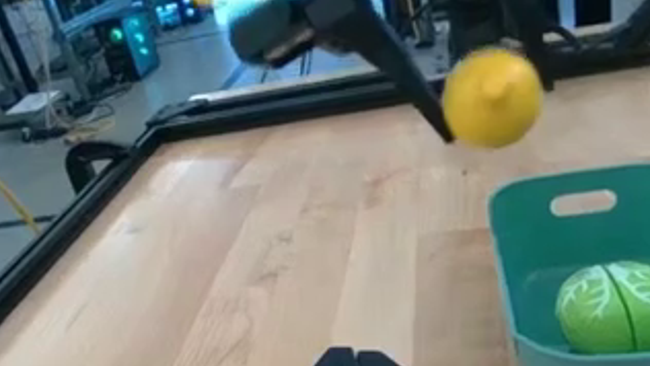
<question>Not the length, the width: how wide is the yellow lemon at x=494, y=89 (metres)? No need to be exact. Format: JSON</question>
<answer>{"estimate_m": 0.04}</answer>
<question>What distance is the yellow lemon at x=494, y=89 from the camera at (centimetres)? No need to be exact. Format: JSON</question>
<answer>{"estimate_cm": 28}</answer>
